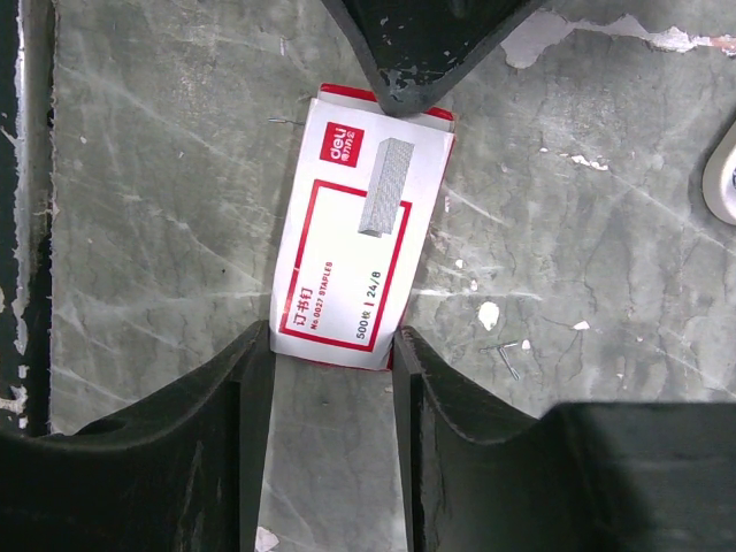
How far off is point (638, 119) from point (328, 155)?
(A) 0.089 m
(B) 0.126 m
A

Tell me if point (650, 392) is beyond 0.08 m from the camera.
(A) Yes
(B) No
A

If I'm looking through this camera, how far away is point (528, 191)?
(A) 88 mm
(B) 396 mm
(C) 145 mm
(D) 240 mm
C

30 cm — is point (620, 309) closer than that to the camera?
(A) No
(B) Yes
B

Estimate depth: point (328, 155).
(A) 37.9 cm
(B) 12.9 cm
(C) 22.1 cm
B

